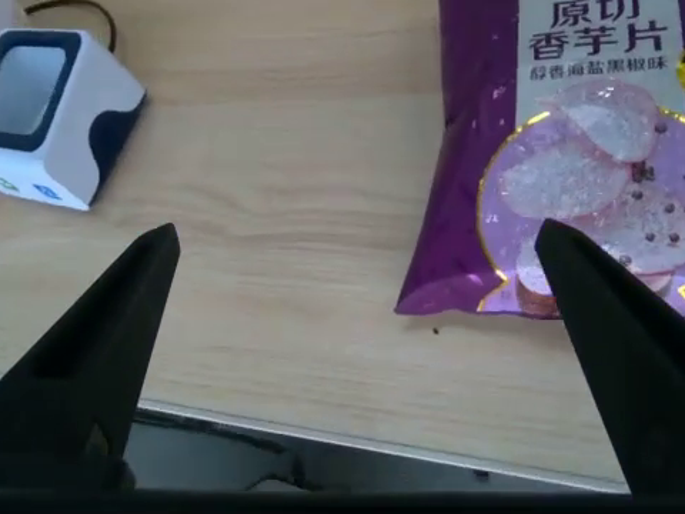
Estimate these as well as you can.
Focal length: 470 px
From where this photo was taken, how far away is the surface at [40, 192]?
32.7 cm.
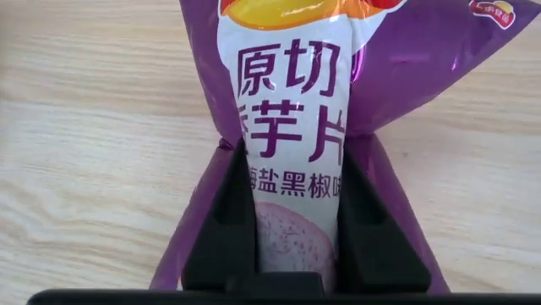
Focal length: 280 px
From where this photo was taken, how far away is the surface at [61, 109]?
22.6 cm.
